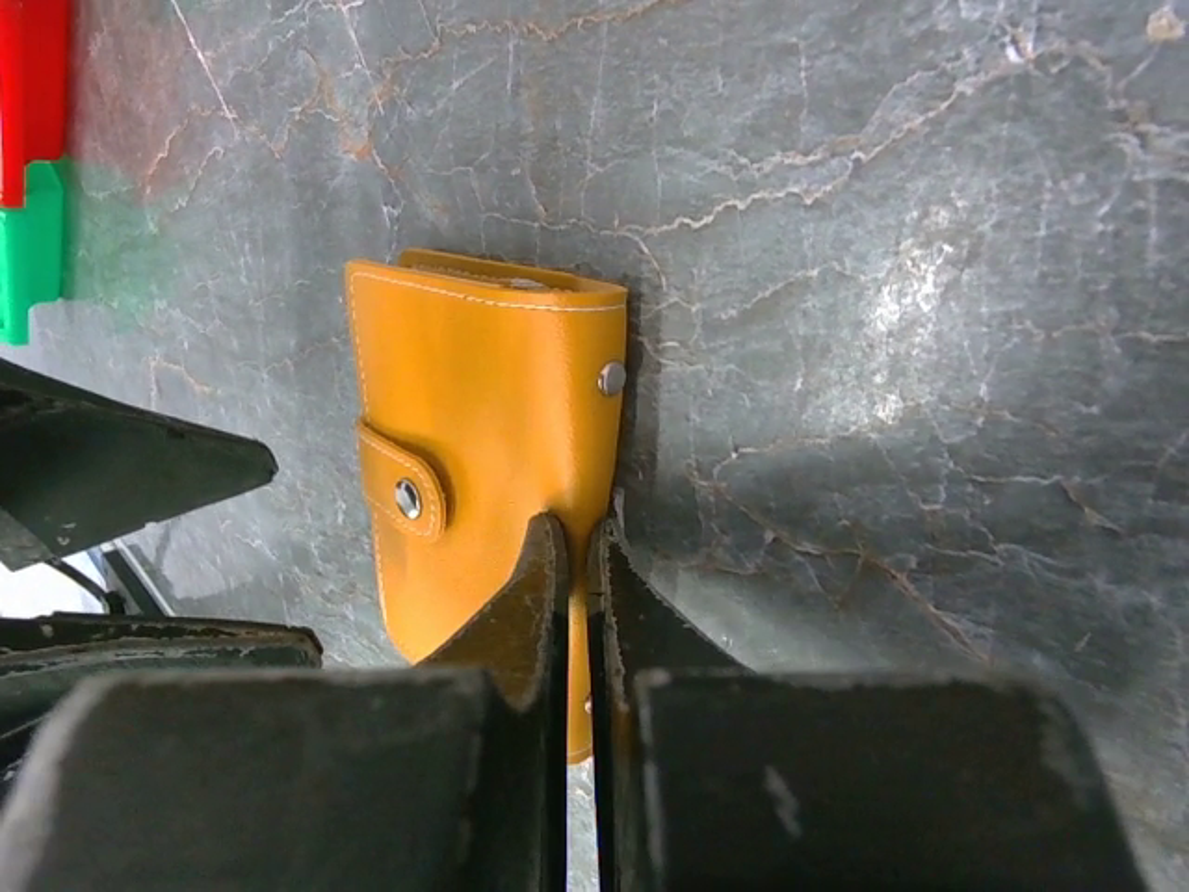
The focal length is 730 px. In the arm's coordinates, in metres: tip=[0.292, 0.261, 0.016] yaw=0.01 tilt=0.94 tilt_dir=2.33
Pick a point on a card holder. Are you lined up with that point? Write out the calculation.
Card holder: pixel (493, 430)
Going straight down, the gripper lands at: (610, 523)
Offset right in the image ≈ -0.015 m
Offset up in the image ≈ 0.021 m
Image right, in the arm's axes = (cos(yaw), sin(yaw)) = (cos(0.01), sin(0.01)) = (1.000, 0.010)
Image up, in the arm's axes = (-sin(yaw), cos(yaw)) = (-0.010, 1.000)
Move = offset right × image right + offset up × image up = -0.015 × (1.000, 0.010) + 0.021 × (-0.010, 1.000) = (-0.015, 0.021) m
New position = tip + move = (0.292, 0.261) + (-0.015, 0.021) = (0.277, 0.282) m
Distance to move = √((-0.015)² + 0.021²) = 0.026 m
Lined up (within 0.02 m)? 0.026 ≥ 0.02, so no
